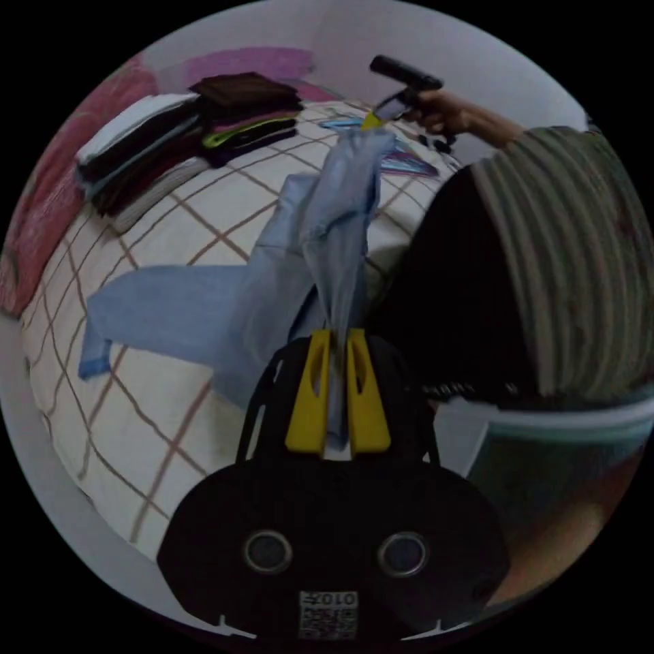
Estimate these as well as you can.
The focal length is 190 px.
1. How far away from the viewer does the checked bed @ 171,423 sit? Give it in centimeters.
26.7
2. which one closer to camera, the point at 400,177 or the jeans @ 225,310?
jeans @ 225,310
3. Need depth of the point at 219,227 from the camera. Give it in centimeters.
36.9
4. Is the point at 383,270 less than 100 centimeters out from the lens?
yes
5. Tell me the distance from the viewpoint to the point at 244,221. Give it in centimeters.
38.8
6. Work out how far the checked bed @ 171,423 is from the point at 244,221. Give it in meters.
0.472
